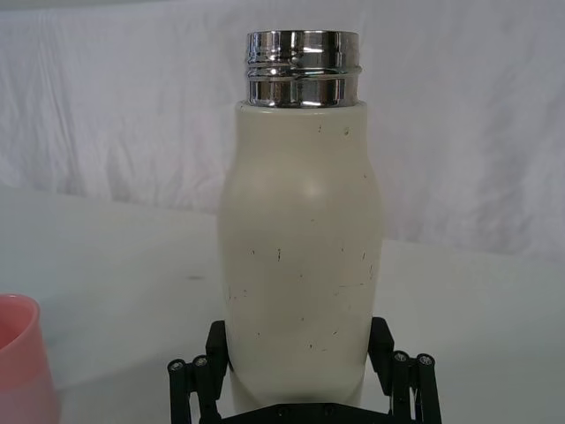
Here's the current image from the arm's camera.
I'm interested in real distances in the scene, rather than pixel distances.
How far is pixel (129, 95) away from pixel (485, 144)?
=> My estimate is 55.7 cm.
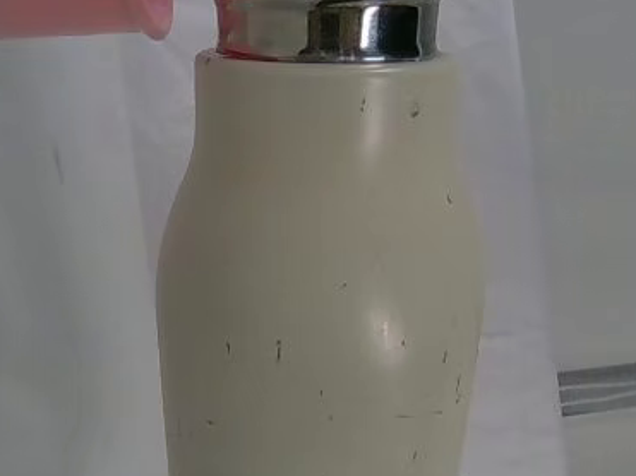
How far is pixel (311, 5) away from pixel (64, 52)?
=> My estimate is 28.8 cm.
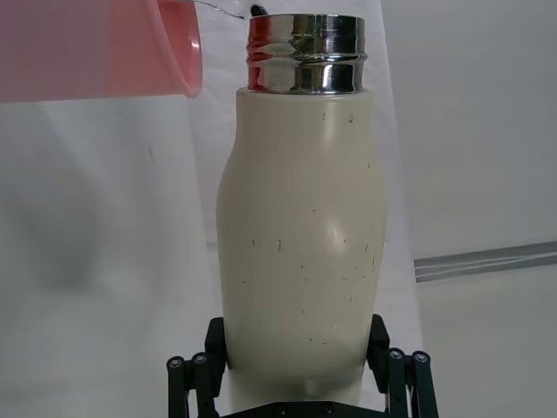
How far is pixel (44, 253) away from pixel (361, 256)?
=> My estimate is 14.3 cm.
